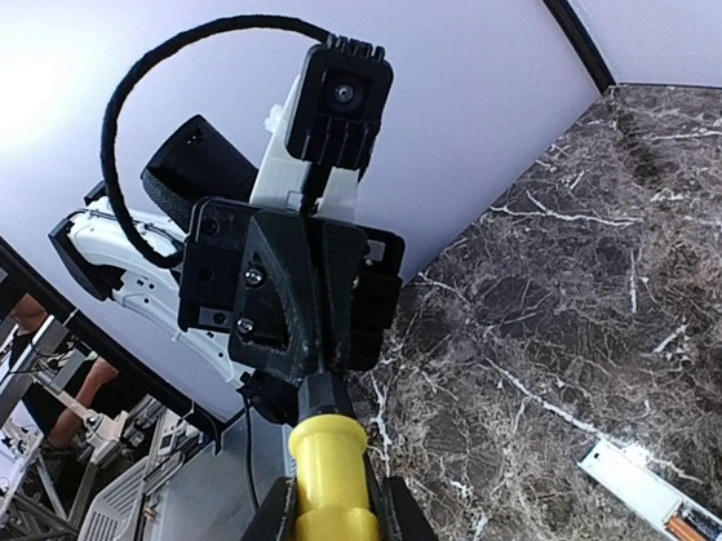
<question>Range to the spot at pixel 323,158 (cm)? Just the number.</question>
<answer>17.9</answer>
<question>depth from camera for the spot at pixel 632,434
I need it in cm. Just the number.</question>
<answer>29.7</answer>
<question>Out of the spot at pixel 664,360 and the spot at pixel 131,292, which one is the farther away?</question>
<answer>spot at pixel 131,292</answer>
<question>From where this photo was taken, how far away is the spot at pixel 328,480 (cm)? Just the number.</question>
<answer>8.4</answer>
